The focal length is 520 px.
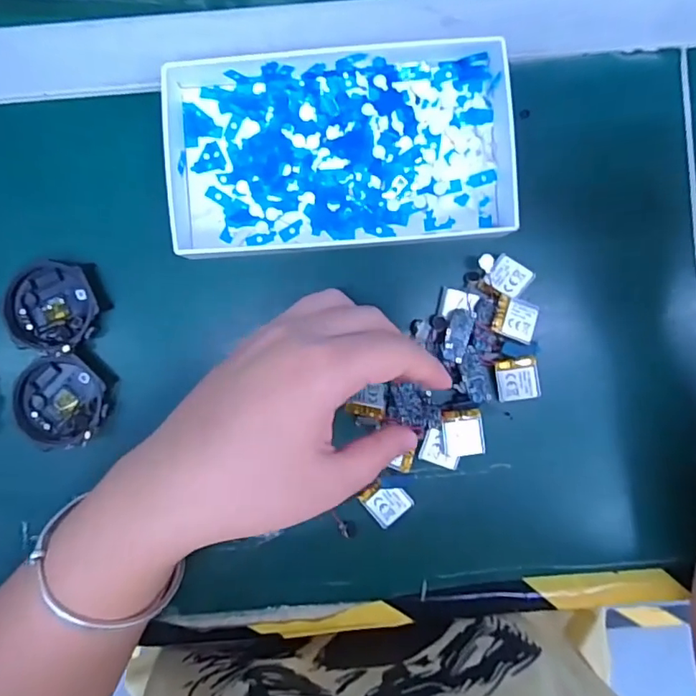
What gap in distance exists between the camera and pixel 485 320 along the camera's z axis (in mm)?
279

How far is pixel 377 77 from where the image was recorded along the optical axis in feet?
0.90

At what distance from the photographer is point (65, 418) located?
0.29 m

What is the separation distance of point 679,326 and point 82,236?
59.4 centimetres

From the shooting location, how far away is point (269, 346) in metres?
0.21

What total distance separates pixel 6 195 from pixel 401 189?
48.0 centimetres

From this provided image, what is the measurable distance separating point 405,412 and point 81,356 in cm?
17.5

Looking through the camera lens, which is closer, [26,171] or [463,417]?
[463,417]

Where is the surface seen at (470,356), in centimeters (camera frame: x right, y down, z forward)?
(6.4, 0.3, 28.0)

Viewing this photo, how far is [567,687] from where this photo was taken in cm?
24.6

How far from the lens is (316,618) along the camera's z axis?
30.0 centimetres

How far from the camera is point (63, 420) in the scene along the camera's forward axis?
0.950ft

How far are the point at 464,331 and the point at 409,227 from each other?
0.06 m

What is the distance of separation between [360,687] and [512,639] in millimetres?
79

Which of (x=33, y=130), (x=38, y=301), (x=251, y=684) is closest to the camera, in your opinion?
(x=251, y=684)

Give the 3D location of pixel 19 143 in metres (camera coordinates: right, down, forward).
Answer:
(-0.347, -0.218, 0.529)

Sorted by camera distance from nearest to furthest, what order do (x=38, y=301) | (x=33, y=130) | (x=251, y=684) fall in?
(x=251, y=684), (x=38, y=301), (x=33, y=130)

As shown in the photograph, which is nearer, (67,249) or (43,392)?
(43,392)

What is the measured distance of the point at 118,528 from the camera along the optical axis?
0.22m

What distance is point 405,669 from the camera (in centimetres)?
27.1

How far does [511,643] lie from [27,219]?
0.59 meters

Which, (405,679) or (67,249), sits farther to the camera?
(67,249)

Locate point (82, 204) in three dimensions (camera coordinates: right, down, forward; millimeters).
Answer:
(-311, -170, 593)
